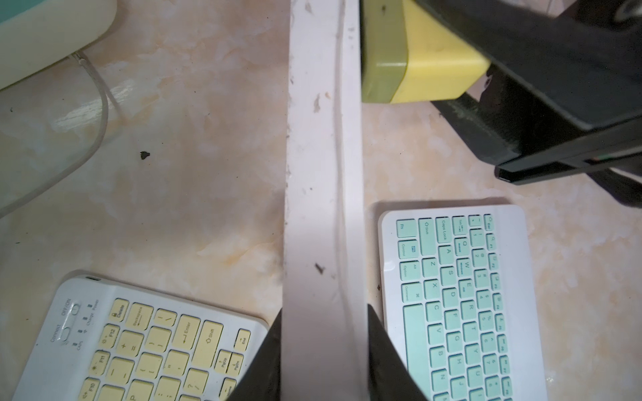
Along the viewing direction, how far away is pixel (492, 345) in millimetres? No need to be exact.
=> roughly 196 millimetres
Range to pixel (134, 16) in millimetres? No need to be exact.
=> roughly 183 millimetres
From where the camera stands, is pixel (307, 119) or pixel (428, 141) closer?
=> pixel (307, 119)
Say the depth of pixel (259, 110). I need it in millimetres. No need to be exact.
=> roughly 189 millimetres
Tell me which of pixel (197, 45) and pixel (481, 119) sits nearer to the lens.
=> pixel (481, 119)
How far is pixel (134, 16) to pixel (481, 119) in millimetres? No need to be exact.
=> roughly 262 millimetres
